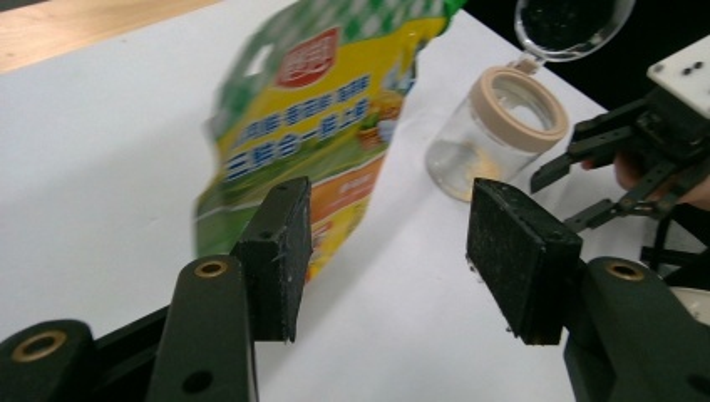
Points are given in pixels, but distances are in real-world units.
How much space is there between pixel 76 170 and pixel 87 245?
5.8 centimetres

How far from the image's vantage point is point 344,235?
0.204 m

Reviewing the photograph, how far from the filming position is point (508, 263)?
8.3cm

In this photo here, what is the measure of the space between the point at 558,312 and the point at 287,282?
0.058 metres

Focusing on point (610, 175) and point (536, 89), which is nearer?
point (536, 89)

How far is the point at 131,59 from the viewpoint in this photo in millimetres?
306

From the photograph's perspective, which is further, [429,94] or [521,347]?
[429,94]

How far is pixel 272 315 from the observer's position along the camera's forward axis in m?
0.077

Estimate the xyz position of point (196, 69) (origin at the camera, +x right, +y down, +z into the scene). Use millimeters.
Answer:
(-139, -116, 321)

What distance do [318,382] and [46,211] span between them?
0.199 m

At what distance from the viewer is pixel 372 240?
0.285m

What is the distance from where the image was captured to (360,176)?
6.92 inches

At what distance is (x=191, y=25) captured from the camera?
34.8cm

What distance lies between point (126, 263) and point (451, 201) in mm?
257

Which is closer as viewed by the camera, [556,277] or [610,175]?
[556,277]

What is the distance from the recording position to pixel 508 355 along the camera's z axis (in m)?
0.269

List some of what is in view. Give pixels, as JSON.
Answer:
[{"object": "pouch", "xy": [324, 118]}]

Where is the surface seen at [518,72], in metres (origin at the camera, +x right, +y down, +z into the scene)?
(0.139, -0.107, 0.303)
